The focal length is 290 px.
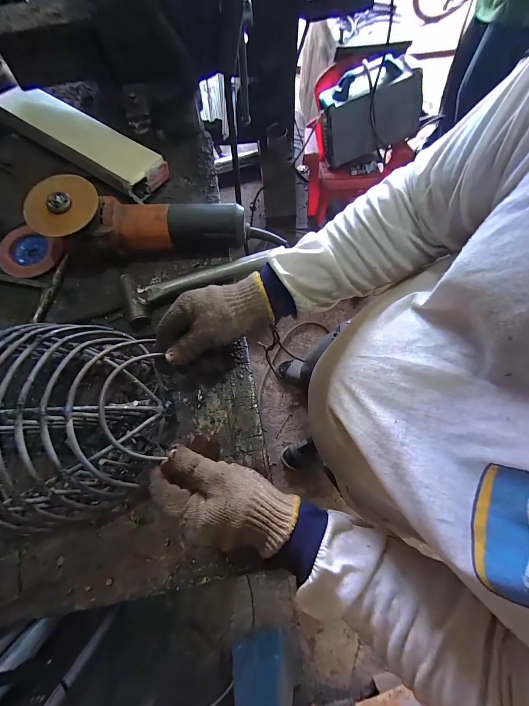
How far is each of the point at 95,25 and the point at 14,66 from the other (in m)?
0.154

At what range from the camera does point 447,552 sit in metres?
0.182

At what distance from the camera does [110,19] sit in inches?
15.64

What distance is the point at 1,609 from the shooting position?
12.50 inches

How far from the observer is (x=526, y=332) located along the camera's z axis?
162 millimetres

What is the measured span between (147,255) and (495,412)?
17.93 inches

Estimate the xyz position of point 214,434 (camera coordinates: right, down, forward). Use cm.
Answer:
(-6.4, 10.4, 37.1)

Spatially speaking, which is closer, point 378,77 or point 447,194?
point 447,194

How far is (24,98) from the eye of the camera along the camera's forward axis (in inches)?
18.97

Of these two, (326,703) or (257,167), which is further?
(257,167)

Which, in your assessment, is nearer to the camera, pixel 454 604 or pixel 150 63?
pixel 454 604

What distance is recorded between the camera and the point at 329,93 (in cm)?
115.6

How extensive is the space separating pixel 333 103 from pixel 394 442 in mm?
1390

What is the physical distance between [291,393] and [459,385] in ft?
3.544

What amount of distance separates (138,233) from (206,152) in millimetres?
198

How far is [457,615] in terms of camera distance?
22.8 cm

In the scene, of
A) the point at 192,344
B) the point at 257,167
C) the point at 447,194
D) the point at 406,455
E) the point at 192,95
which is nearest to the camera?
the point at 406,455

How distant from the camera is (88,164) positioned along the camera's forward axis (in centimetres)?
46.1

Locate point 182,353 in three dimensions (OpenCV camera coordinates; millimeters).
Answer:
(-89, 0, 316)

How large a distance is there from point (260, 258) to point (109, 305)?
23.9cm

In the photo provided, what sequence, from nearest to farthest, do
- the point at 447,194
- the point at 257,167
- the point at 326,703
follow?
the point at 447,194, the point at 326,703, the point at 257,167

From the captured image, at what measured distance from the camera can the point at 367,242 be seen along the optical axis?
0.308m

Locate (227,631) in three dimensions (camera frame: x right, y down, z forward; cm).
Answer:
(-13.5, 101.5, 105.8)
